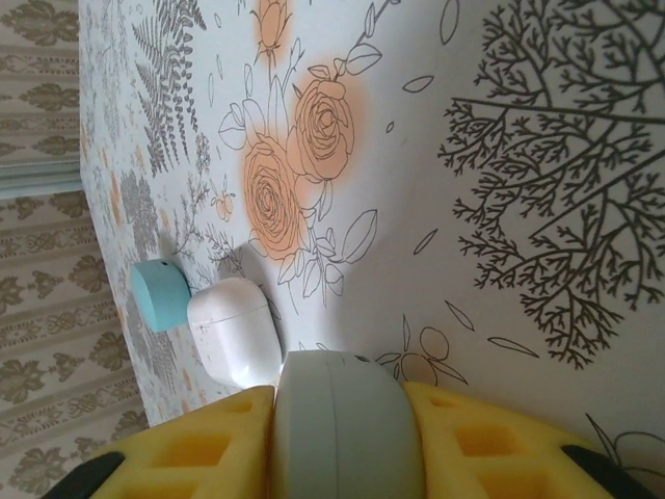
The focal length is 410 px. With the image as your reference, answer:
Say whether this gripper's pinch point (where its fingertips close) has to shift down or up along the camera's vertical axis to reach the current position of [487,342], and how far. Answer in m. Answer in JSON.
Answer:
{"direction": "up", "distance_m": 0.017}

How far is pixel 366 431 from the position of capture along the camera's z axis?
0.235ft

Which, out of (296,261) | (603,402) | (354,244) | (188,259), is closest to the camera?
(603,402)

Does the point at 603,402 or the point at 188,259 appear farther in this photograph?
the point at 188,259

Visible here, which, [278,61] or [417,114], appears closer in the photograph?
[417,114]

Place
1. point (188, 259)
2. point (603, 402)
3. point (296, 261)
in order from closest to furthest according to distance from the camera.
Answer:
1. point (603, 402)
2. point (296, 261)
3. point (188, 259)

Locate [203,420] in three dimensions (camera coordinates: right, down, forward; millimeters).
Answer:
(-24, 31, 73)

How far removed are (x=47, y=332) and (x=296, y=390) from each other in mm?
760

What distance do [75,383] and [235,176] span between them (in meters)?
0.690

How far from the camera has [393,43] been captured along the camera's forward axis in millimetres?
83

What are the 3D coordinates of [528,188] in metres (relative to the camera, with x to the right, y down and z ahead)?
(0.032, -0.010, 0.067)

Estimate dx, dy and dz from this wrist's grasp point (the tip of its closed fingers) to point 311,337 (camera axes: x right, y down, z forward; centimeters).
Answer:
(-1.0, -0.5, 4.6)

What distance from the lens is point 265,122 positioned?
0.132 meters

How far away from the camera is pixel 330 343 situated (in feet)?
0.423

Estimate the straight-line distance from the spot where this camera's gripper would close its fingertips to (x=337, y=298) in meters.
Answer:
0.034

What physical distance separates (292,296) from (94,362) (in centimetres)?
69.8

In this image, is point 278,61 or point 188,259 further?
point 188,259

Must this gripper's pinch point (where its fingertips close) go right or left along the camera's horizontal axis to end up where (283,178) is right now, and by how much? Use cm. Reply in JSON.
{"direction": "left", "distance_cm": 1.8}

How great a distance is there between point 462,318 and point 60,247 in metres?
0.801

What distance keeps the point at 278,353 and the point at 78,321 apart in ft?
2.249

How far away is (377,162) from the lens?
9.5 centimetres

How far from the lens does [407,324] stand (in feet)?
0.322

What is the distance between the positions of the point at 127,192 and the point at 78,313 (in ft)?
1.476

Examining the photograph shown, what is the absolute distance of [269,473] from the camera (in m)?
0.072

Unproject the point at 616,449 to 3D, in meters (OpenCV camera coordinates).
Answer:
(0.045, 0.032, 0.064)

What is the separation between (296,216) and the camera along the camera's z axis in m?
0.130

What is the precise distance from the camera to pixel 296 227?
0.131 meters
